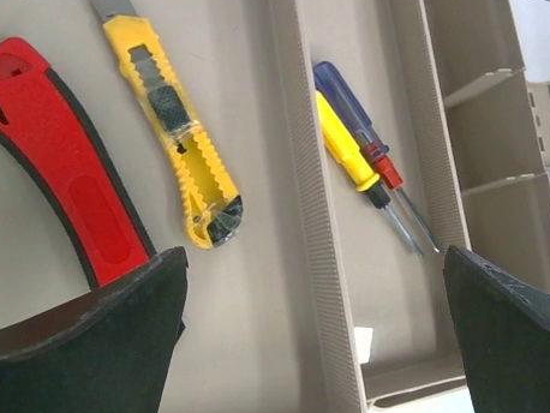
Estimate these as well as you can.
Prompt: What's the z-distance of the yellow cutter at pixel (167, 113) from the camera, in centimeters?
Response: 24.3 cm.

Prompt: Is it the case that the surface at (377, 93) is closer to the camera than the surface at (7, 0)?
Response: No.

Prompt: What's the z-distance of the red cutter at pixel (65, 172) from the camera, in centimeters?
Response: 22.1 cm.

